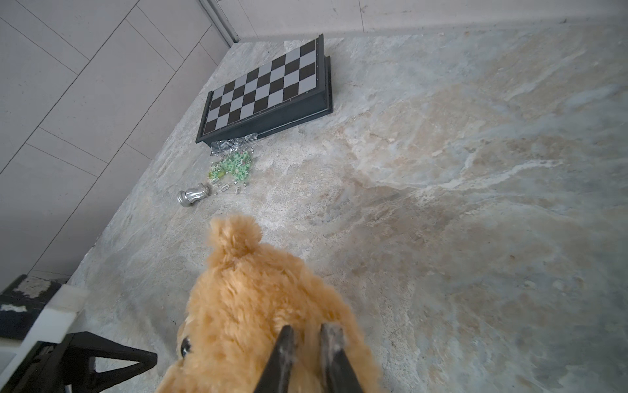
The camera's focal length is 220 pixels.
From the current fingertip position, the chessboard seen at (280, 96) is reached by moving 0.031 m to the left, 0.082 m up and 0.324 m forward.
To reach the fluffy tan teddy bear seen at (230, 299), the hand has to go left.
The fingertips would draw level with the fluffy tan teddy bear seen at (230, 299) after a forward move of 0.021 m.
